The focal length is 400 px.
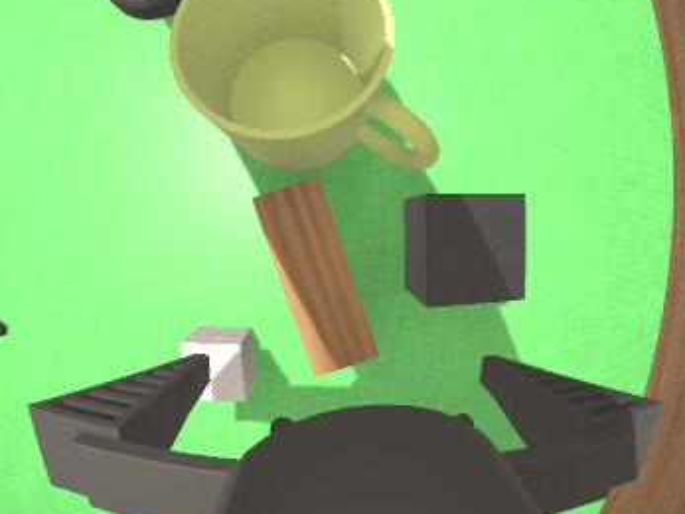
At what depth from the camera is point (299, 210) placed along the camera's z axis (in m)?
0.177

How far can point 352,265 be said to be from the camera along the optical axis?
222 mm

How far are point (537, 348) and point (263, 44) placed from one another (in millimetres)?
253

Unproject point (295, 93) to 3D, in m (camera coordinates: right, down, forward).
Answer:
(-0.026, -0.091, 0.207)

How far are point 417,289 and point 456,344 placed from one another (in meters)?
0.063

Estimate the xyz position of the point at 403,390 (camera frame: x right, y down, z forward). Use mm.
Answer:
(38, 82, 232)

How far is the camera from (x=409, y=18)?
20.9 cm

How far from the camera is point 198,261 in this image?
0.716 feet

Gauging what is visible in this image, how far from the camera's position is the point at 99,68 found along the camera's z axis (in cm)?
20.2

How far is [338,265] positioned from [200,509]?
12.5cm

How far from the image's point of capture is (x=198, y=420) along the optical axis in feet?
0.750

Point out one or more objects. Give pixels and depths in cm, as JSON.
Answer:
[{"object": "mug", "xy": [293, 58], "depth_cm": 20.5}, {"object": "cube", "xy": [464, 248], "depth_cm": 17.3}, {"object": "block", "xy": [316, 275], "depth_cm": 18.1}]

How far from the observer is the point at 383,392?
9.11 inches

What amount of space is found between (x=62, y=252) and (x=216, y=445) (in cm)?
16.3

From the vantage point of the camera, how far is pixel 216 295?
0.724 feet
